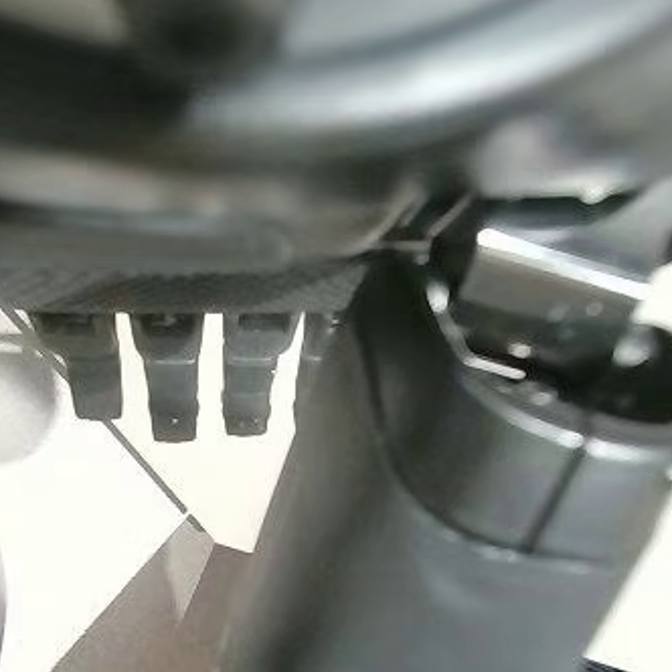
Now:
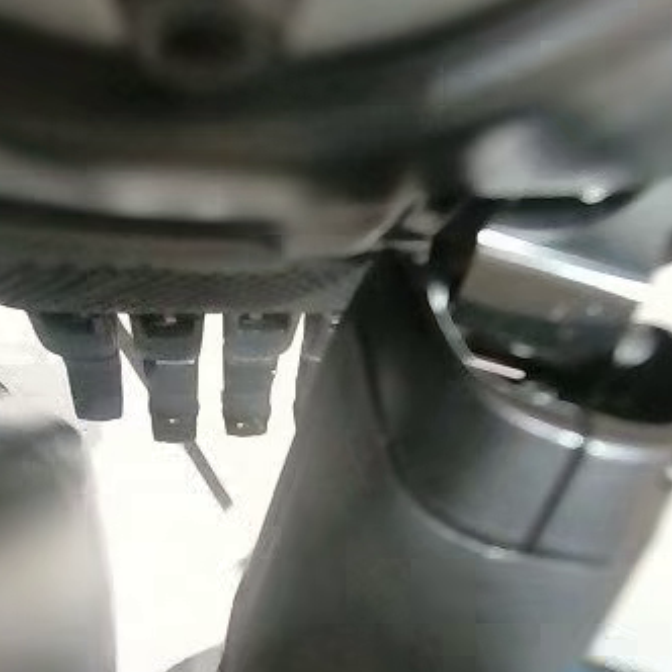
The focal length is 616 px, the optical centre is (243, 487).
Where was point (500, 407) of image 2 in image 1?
on the gripper
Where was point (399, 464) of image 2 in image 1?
on the gripper
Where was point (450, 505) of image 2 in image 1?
on the gripper
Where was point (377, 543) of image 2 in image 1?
on the gripper
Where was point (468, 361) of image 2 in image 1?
on the gripper
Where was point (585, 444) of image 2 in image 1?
on the gripper
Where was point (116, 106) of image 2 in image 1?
on the gripper
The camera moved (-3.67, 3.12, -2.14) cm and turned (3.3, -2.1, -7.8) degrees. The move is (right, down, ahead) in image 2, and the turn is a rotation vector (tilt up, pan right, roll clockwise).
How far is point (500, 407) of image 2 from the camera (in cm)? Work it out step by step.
In image 1: it moves with the camera, so can't triangulate
Depth ~ 4.5 cm
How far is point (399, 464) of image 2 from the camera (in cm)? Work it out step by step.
In image 1: it moves with the camera, so can't triangulate
Depth ~ 5.0 cm
